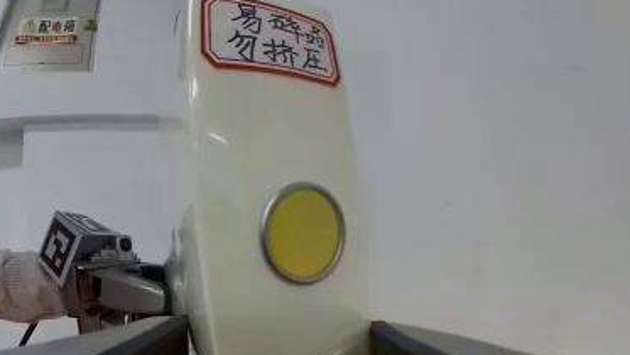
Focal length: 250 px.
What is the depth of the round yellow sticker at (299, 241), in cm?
9.0
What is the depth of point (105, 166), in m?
0.833
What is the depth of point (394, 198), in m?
0.407
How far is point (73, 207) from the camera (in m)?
0.754
